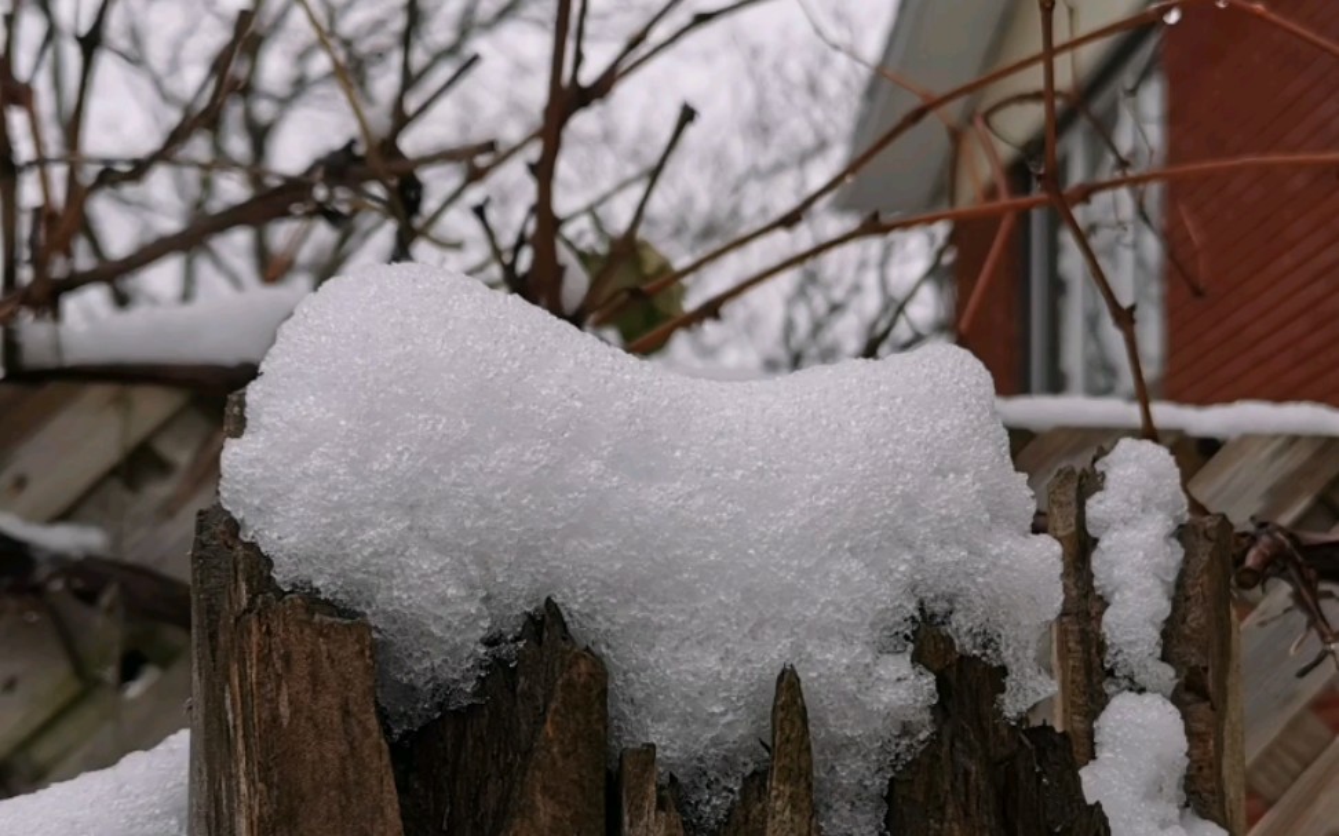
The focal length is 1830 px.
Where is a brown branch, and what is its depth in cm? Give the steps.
Pixel: (189, 116)
Endpoints: (99, 187), (255, 14)
Size in the image = √((255 − 99)² + (187 − 14)²) = 233 px
Actual size ≈ 11.0 cm
Depth = focal length × actual size ÷ size in the image = 1830 × 11.0 ÷ 233 = 86.4 cm
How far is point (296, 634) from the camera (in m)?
0.515
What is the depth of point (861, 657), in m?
0.545
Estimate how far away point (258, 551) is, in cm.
52.9
